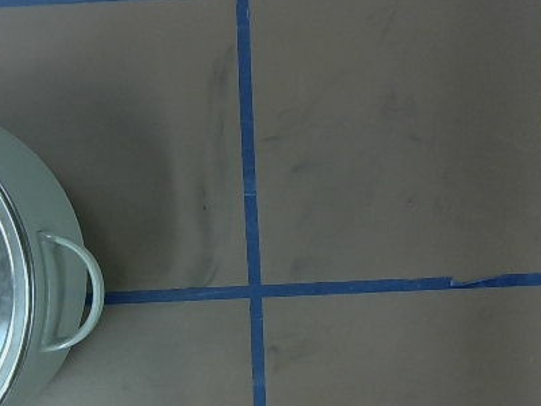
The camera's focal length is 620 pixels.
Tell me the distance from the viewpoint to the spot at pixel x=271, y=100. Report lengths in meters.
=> 0.490 meters
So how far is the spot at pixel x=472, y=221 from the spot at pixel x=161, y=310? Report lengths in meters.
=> 0.254 meters
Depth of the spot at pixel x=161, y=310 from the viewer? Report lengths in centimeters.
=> 48.6 centimeters
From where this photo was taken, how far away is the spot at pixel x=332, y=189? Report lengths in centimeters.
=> 49.2 centimeters
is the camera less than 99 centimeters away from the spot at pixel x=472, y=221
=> Yes
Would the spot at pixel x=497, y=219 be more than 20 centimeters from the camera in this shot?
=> Yes
